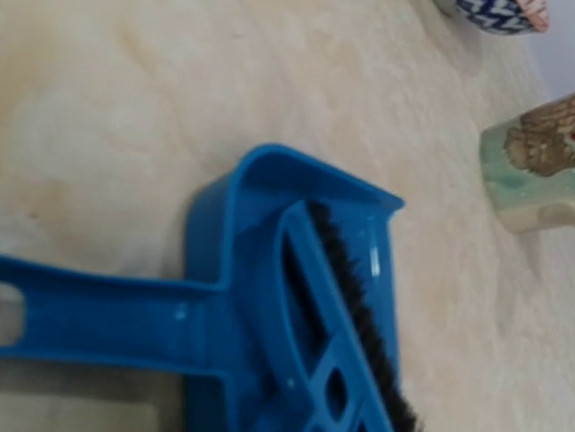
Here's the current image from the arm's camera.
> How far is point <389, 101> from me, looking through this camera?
27 cm
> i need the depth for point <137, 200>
15 cm
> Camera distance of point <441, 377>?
25 cm
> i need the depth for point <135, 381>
14 cm
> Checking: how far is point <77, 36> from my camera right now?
15 cm
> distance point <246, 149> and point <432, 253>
12 cm
